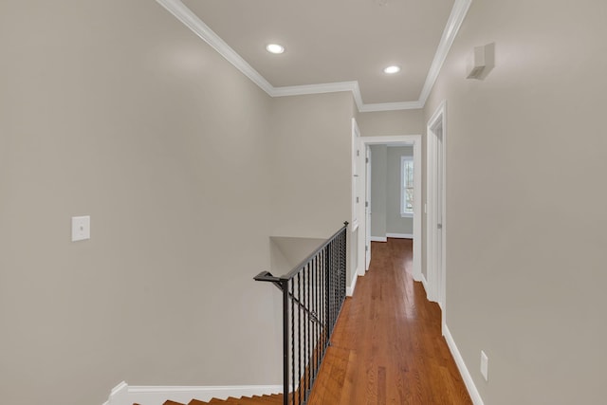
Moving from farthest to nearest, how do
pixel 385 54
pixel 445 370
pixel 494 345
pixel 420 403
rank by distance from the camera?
pixel 385 54 → pixel 445 370 → pixel 420 403 → pixel 494 345

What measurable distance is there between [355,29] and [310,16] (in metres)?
0.41

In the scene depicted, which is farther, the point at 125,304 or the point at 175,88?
the point at 175,88

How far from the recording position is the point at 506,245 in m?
1.37

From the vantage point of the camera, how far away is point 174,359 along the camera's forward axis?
6.97 ft

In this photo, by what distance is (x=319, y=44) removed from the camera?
2.59 meters

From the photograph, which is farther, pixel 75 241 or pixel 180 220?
pixel 180 220

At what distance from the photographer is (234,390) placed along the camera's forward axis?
9.03 ft

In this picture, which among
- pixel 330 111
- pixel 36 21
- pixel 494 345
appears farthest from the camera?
pixel 330 111

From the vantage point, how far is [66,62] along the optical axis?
1.38 meters

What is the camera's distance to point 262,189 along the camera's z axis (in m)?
3.58

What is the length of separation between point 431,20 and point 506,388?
7.89 feet

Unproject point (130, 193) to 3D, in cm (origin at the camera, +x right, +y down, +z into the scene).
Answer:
(-104, -5, 176)

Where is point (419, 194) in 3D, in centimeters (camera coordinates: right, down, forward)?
(168, -11, 421)

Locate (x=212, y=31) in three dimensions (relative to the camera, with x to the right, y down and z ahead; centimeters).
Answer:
(-75, -141, 241)

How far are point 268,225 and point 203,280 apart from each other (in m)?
1.38

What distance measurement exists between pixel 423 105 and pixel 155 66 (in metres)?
3.48

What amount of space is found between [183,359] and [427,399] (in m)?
1.75

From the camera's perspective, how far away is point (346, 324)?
2.92m

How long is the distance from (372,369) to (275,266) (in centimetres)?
195

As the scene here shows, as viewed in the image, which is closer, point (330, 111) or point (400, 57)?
point (400, 57)

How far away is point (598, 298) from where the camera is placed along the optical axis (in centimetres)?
80

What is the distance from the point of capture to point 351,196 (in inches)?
142
